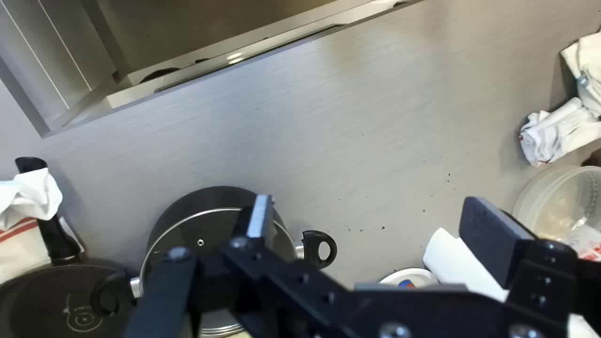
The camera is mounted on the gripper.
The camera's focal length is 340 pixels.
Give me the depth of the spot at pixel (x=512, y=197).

About 85.5 cm

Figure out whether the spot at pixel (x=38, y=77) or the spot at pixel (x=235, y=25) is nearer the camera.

The spot at pixel (x=38, y=77)

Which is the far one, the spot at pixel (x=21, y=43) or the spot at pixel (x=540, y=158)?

The spot at pixel (x=540, y=158)

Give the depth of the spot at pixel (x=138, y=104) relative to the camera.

About 53.5 cm

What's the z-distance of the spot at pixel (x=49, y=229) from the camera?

About 48.2 cm

